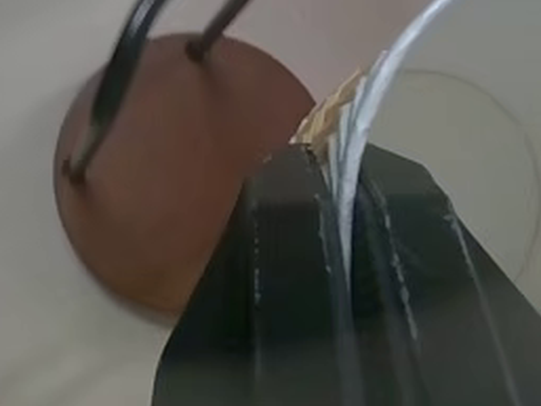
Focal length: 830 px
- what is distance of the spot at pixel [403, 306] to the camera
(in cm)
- around 6.7cm
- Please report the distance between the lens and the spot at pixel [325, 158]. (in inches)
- around 3.3in
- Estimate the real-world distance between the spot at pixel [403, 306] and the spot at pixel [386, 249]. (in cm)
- around 0.6cm
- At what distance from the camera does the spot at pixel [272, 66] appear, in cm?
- around 31.7cm
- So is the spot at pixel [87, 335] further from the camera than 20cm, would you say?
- yes
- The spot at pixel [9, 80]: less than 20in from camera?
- yes
